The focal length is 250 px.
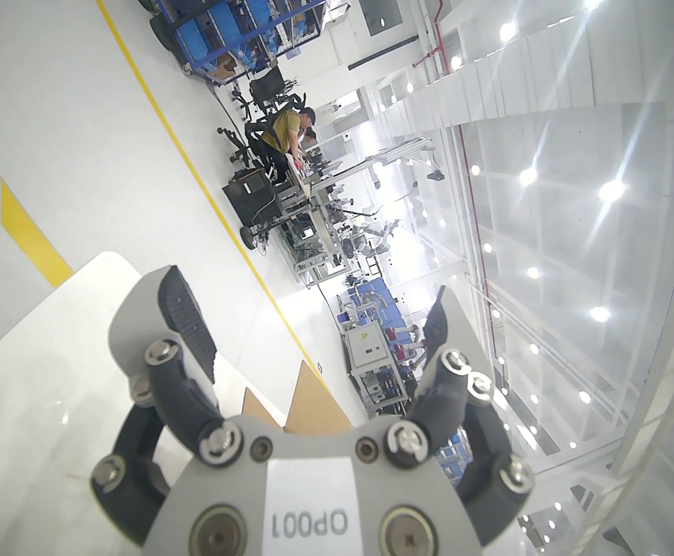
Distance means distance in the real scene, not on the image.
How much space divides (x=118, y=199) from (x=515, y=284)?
6207 millimetres

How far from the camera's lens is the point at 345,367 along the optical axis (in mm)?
4825

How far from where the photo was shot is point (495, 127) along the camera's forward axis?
386.5 centimetres

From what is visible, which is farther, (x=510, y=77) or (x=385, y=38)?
(x=385, y=38)

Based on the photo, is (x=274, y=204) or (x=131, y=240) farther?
(x=274, y=204)

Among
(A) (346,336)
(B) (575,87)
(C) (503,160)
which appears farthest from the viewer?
(A) (346,336)

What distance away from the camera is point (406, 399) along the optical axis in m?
4.885

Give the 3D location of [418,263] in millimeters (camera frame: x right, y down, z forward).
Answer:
(2692, -279, 6876)

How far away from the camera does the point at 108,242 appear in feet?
3.559

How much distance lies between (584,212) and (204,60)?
495.3cm

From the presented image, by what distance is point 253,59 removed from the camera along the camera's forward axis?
10.535 ft

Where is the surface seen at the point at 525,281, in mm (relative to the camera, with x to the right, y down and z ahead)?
(3909, 160, 4647)

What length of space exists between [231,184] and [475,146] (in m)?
4.450

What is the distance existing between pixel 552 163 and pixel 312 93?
15.026 ft

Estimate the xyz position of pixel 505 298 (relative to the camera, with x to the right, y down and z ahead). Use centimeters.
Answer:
(408.7, 55.6, 542.2)

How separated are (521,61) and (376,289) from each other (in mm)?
4881

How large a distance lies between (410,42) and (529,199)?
13.273 feet

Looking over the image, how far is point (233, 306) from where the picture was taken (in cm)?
190.3

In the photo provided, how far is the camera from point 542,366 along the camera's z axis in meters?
4.992

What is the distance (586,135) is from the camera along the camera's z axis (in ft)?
8.618

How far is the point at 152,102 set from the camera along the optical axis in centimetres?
183.1

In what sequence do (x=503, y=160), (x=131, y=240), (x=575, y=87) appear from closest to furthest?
(x=131, y=240) → (x=575, y=87) → (x=503, y=160)
